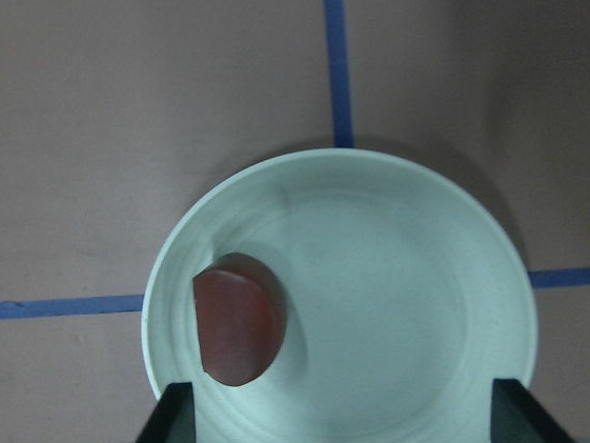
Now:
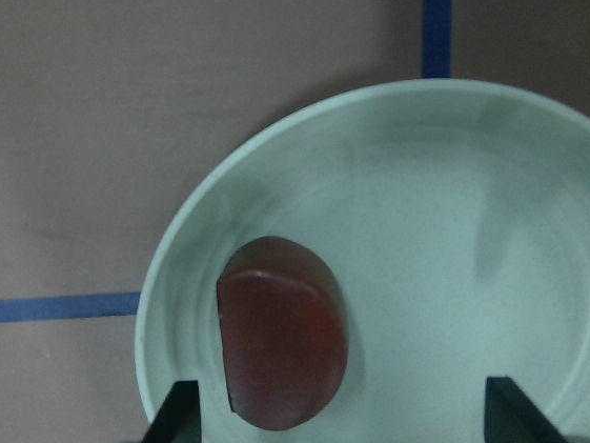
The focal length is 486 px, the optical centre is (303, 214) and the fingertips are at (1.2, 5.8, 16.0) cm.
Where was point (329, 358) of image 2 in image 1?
[268, 333]
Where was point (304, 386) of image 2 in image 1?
[250, 352]
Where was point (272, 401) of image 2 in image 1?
[229, 362]
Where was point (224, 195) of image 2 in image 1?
[201, 223]
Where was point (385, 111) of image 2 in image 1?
[305, 168]
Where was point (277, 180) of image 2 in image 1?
[238, 214]
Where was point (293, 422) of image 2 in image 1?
[245, 380]
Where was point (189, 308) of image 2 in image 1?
[180, 305]
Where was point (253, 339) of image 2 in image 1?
[215, 317]
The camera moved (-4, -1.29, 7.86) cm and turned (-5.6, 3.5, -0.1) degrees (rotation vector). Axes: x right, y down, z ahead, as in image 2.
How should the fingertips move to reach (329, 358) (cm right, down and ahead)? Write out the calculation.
In image 1: (268, 333)
Lens distortion: small
Corrected for the turn = (268, 333) rotated by (5.6, -3.5, 0.1) degrees = (239, 284)
Shift in x = 239 - 329 = -90 px
Pixels from centre = 239 - 303 = -64 px
Depth = (focal length * move right - pixels from centre * move ahead) / shift = (486 * (-4) - (-64) * 7.86) / (-90) = (-1944 - (-503.04)) / (-90) = -1440.96 / (-90) = 16.0 cm
Right of the camera = (x - centre x) * depth / focal length = (329 - 303) * 16.0 / 486 = 0.9 cm
Down from the camera = (y - centre y) * depth / focal length = (358 - 214) * 16.0 / 486 = 4.7 cm
Offset = (right, down, depth) - fingertips = (0.9, 4.7, 16.0) - (1.2, 5.8, 16.0) = (-0.3, -1.1, 0.0) cm
Between the fingers? maybe
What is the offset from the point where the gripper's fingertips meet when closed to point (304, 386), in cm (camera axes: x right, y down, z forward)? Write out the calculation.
In image 1: (250, 352)
Lens distortion: small
Corrected for the turn = (250, 352) rotated by (5.6, -3.5, 0.1) degrees = (221, 303)
Shift in x = 221 - 304 = -83 px
Pixels from centre = 221 - 303 = -82 px
Depth = (focal length * move right - pixels from centre * move ahead) / shift = (486 * (-4) - (-82) * 7.86) / (-83) = (-1944 - (-644.52)) / (-83) = -1299.48 / (-83) = 15.7 cm
Right of the camera = (x - centre x) * depth / focal length = (304 - 303) * 15.7 / 486 = 0.0 cm
Down from the camera = (y - centre y) * depth / focal length = (386 - 214) * 15.7 / 486 = 5.6 cm
Offset = (right, down, depth) - fingertips = (0.0, 5.6, 15.7) - (1.2, 5.8, 16.0) = (-1.2, -0.2, -0.3) cm
Between the fingers? yes
